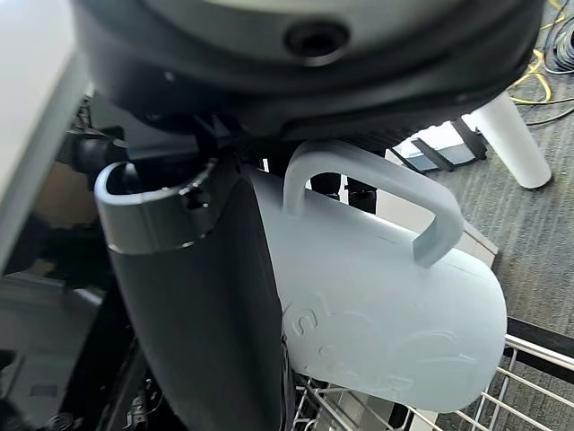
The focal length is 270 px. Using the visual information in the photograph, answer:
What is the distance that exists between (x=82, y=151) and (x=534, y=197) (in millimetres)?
952

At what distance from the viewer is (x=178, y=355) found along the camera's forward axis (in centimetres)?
6.2

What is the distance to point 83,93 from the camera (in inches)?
7.12

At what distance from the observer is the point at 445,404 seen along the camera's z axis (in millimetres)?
114

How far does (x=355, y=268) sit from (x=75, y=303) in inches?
8.33

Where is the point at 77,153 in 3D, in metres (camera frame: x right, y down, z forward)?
(-0.143, -0.048, 0.185)

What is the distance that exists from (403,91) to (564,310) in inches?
33.25

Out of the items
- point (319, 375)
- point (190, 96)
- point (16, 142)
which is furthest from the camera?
point (16, 142)

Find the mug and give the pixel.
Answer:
(385, 305)

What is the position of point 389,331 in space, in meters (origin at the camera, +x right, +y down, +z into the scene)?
(0.039, 0.040, 0.102)

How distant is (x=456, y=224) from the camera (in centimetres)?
9.3

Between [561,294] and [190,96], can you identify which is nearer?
[190,96]

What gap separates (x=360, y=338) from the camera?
10.2 centimetres

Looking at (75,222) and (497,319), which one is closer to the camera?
(497,319)

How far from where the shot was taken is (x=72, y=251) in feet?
0.630

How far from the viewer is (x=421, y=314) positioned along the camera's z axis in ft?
0.338

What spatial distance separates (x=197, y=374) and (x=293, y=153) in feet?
0.215

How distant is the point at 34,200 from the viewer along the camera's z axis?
0.573 feet
